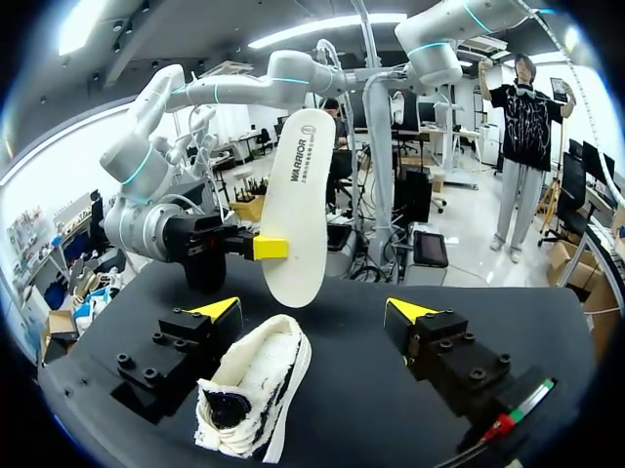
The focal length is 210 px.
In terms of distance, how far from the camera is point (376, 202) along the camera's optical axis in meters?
1.052

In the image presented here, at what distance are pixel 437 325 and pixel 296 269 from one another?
0.195m

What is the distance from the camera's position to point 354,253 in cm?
123.4

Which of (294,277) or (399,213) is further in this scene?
(399,213)

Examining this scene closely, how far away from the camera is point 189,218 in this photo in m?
0.242

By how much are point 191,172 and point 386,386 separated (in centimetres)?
208.1

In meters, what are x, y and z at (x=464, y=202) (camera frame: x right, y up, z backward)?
(1.933, 0.341, -2.143)

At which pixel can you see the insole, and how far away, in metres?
[297,219], 0.239 metres

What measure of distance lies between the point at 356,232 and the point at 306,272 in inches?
43.12

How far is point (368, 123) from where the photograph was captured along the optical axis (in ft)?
2.616

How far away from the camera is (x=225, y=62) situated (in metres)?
3.102

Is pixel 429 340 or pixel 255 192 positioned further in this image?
pixel 255 192

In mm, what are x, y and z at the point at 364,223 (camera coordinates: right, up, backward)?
(346, 34, -1396)

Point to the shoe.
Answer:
[254,396]

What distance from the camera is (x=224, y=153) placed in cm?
231.4

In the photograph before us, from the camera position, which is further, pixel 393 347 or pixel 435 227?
pixel 435 227

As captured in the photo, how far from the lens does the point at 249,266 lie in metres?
0.439

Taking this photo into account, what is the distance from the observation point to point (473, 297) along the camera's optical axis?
0.887 ft

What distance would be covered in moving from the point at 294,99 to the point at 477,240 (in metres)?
1.953
